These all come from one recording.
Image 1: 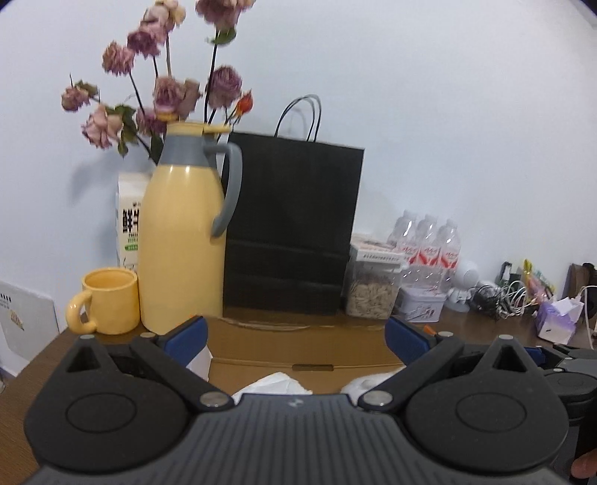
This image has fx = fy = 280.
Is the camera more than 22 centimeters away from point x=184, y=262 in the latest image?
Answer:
Yes
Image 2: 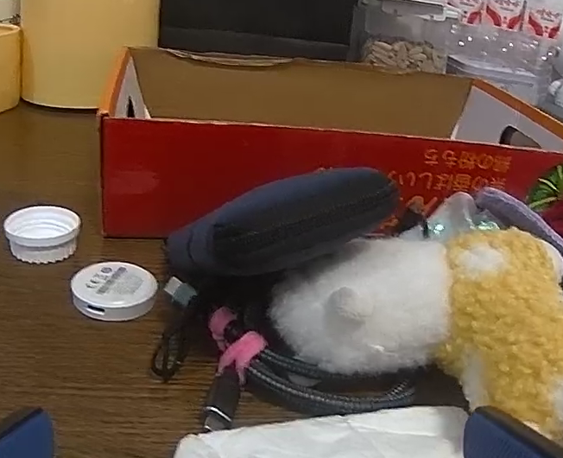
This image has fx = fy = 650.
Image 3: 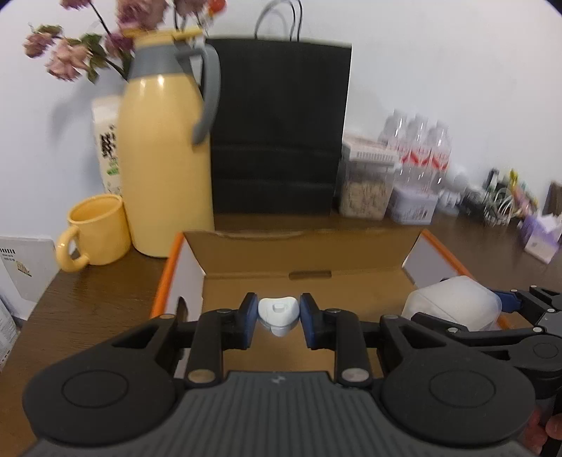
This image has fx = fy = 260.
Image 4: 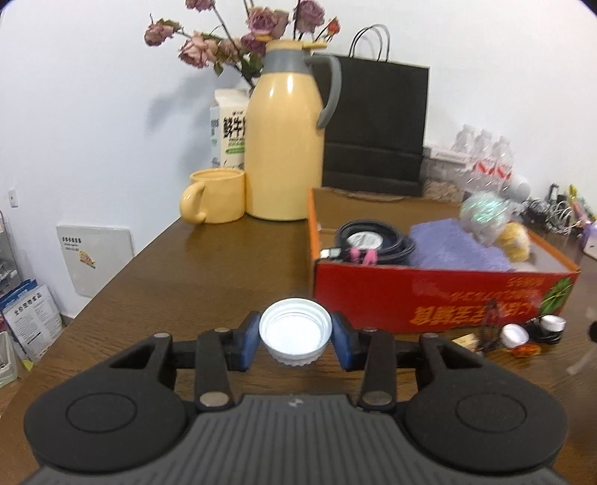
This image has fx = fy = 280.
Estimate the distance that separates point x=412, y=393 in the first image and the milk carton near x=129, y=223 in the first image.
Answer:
48.0 centimeters
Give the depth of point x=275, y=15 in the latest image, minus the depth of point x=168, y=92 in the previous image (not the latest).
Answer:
10.0 centimeters
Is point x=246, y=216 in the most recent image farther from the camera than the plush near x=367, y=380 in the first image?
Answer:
Yes
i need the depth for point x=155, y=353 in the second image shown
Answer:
25.9 centimeters
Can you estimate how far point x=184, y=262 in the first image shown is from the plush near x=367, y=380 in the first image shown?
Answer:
27.4 centimeters
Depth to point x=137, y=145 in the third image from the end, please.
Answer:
33.6 centimeters
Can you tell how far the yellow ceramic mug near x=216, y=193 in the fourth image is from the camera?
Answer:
42.9 centimeters
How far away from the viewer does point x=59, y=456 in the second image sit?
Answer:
20.8 centimeters
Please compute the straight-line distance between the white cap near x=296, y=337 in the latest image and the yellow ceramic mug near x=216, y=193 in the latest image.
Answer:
34.8 centimeters
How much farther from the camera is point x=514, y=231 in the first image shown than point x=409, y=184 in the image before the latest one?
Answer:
12.4 centimeters
